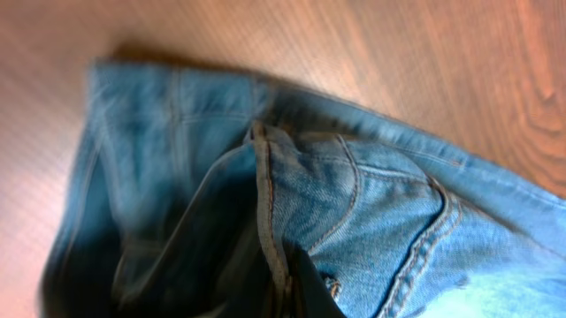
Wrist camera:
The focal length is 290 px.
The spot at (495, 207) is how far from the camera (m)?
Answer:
0.242
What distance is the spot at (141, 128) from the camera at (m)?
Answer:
0.165
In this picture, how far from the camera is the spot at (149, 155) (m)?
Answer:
0.169
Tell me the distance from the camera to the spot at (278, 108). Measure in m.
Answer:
0.181
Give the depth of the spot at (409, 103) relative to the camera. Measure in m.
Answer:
0.201
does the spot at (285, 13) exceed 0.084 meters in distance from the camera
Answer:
yes
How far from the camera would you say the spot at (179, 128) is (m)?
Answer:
0.169
